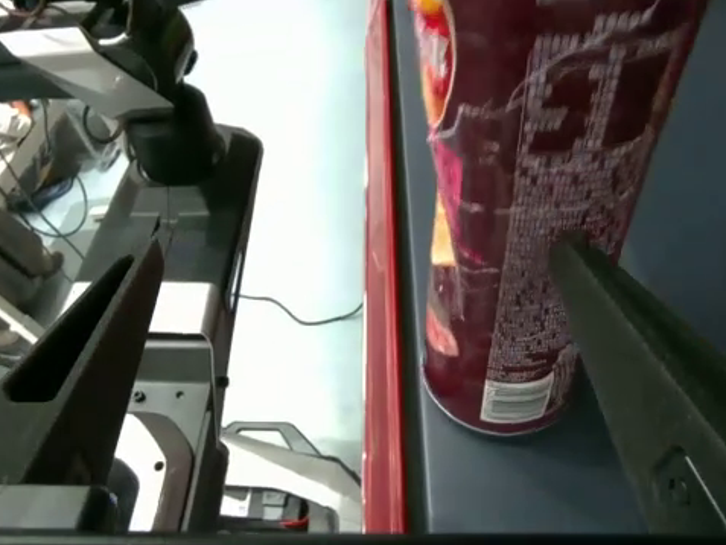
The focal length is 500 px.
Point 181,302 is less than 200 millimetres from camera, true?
no
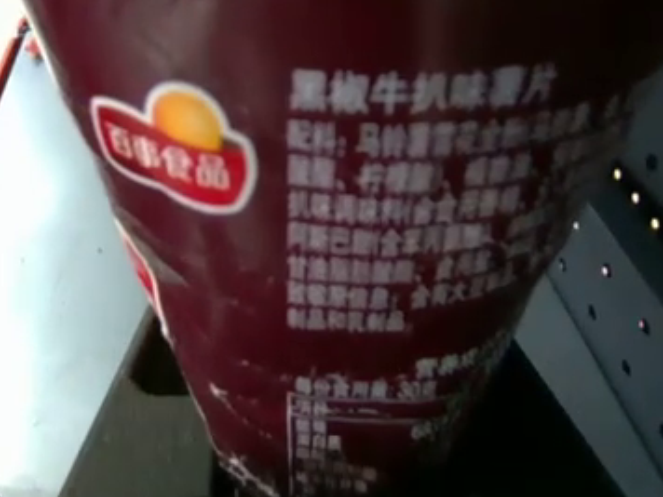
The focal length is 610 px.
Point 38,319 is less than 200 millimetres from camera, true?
no
